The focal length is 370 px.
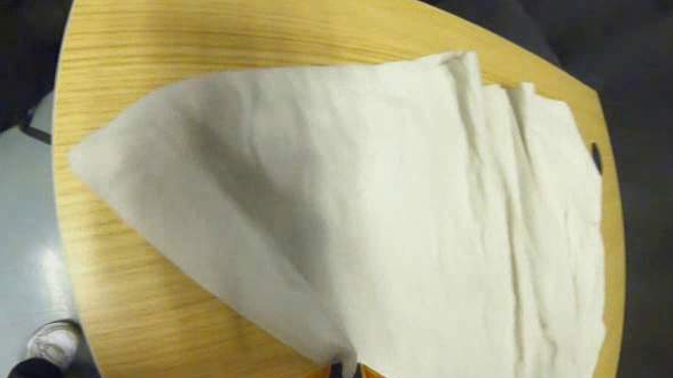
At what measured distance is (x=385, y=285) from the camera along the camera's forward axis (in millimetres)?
199

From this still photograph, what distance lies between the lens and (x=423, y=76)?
0.24 m

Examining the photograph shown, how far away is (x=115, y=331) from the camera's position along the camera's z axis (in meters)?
0.13

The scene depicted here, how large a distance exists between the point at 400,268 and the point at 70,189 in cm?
17.9

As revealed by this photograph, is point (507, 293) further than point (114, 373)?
Yes

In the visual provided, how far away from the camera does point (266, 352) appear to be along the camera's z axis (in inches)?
6.35

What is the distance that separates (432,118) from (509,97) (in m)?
0.12

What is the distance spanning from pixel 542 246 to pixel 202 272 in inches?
10.99

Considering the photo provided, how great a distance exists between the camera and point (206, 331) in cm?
14.8

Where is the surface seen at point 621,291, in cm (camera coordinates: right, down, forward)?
(51.0, 19.4, 48.4)

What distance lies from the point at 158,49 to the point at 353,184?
0.13m

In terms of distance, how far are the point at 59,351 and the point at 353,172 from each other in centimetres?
82.1

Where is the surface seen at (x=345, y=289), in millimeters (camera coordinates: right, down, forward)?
(5, 60, 186)

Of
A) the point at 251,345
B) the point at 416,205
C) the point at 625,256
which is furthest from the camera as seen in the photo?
the point at 625,256

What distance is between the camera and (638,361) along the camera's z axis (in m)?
0.48

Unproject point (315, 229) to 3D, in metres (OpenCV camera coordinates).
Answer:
(-0.010, 0.023, 0.182)

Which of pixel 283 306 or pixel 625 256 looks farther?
pixel 625 256

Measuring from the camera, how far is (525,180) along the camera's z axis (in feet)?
0.93

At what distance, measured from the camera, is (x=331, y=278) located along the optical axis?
182mm

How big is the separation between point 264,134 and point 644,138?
630 millimetres

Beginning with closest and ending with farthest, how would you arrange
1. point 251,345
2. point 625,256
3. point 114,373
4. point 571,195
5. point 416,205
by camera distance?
point 114,373 < point 251,345 < point 416,205 < point 571,195 < point 625,256

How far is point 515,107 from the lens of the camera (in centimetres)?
30.3

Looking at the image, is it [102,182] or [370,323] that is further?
[370,323]
